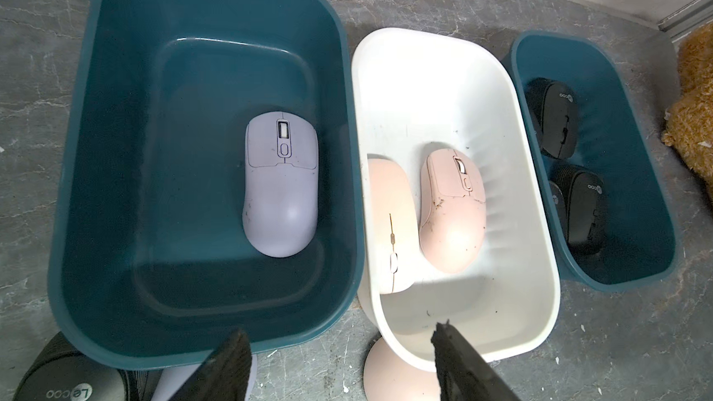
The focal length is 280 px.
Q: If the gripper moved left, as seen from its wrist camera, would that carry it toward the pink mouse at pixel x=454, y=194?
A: No
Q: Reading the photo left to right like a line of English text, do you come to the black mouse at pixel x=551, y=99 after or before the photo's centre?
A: After
